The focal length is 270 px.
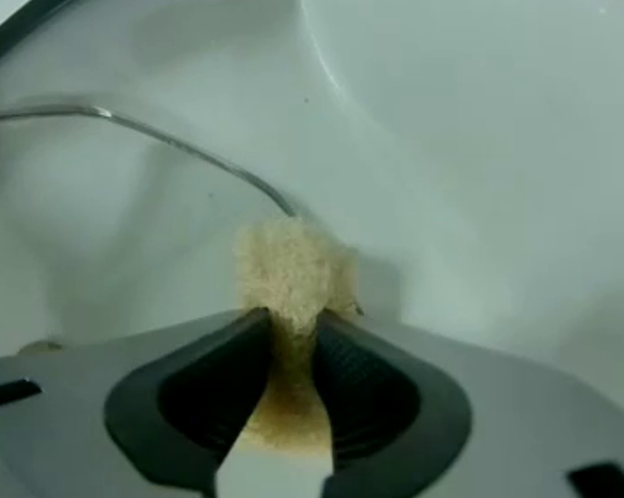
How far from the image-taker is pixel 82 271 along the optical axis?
129 mm

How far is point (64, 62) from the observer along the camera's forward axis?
99mm

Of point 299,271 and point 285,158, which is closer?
point 299,271

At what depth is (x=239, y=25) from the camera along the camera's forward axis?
0.125 metres

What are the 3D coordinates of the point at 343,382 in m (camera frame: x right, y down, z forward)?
(0.012, 0.049, 0.098)

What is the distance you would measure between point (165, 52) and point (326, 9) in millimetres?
104

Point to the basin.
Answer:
(571, 143)

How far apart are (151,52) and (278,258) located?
0.147 m

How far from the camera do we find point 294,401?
0.392 feet

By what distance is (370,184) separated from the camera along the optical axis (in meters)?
0.152

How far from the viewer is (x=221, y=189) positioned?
0.148m

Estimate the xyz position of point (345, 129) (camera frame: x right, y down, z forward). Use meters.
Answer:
(0.022, -0.072, 0.152)

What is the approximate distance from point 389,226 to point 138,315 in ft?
0.485

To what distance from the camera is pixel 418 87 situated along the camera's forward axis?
4.50 inches

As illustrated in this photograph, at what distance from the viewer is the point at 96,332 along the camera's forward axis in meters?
0.126

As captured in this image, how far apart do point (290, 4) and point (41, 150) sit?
0.194 m

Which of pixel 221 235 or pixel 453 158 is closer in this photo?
pixel 453 158
